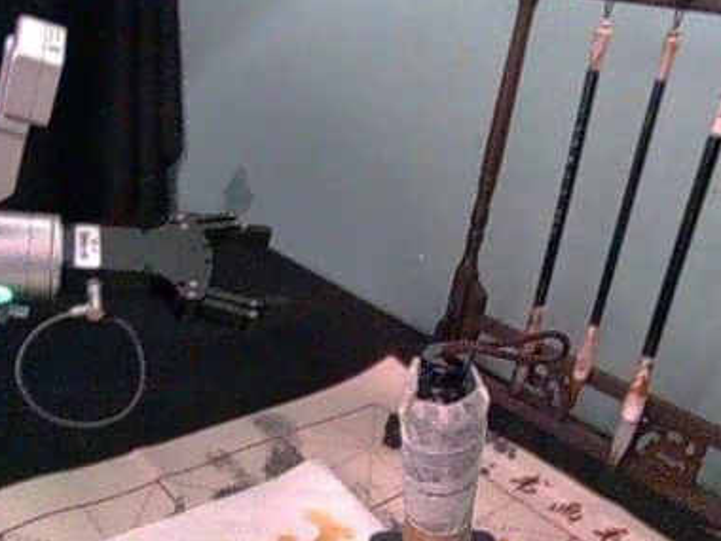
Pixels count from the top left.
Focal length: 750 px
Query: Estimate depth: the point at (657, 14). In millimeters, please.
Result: around 546 millimeters
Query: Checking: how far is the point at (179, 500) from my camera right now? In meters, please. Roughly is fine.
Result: around 0.48 meters
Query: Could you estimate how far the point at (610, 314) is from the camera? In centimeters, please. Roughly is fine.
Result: around 61 centimeters
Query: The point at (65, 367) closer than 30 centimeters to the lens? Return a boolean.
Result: false
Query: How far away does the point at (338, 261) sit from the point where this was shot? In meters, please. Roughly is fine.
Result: around 0.87 meters
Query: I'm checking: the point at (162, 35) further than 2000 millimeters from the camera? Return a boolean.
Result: false
